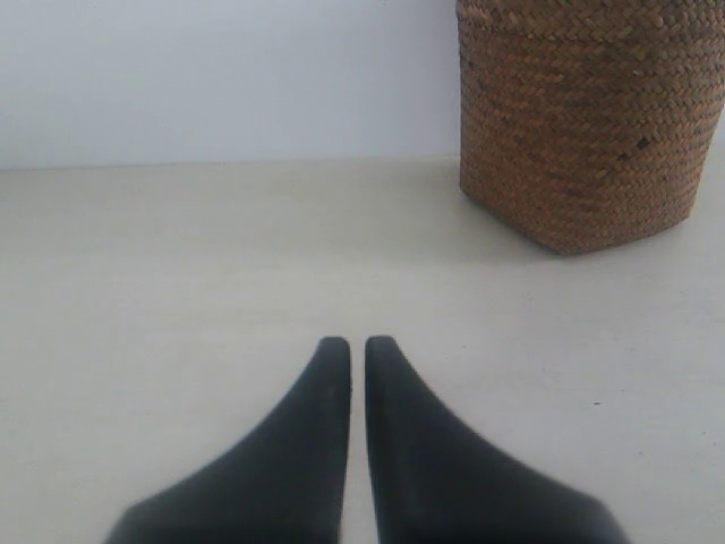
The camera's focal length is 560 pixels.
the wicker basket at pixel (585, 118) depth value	41.5 cm
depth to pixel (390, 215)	56.4 cm
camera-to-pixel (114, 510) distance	30.0 cm
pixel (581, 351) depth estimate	38.9 cm
